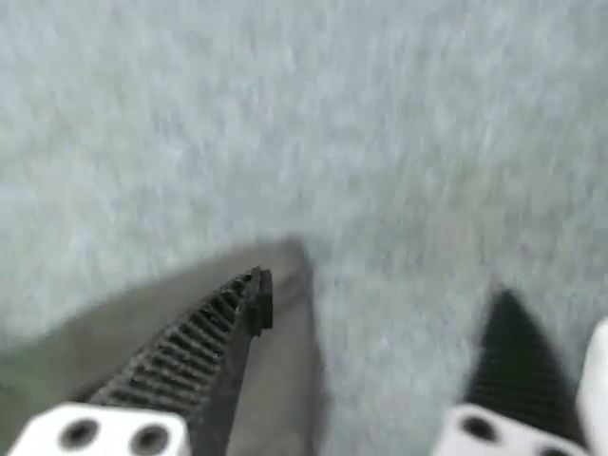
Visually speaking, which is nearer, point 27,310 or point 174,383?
point 174,383

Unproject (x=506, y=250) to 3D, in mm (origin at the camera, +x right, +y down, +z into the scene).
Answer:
(84, 11, 174)

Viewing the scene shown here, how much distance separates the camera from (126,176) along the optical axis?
17.9 cm

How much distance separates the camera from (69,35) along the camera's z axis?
0.579ft

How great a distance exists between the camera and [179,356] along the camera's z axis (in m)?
0.093

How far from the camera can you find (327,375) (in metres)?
0.181

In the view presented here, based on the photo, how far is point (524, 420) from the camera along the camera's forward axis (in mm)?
77

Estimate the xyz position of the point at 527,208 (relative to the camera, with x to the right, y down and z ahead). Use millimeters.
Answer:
(91, -5, 173)

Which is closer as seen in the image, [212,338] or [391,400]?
[212,338]

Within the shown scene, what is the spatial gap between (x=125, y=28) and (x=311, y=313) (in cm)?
13.8

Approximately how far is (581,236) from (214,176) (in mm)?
150

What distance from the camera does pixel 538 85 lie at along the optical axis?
0.170m

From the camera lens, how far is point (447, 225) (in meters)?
0.175

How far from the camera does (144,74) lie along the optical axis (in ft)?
0.577

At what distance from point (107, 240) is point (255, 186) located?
66mm

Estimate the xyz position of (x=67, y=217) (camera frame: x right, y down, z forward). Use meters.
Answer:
(-0.097, -0.002, 0.182)

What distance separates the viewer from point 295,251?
178 mm

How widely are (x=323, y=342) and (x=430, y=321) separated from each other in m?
0.045

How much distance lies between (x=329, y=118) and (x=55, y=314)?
5.60 inches

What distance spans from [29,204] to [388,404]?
0.171 m

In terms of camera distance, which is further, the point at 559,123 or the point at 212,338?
the point at 559,123
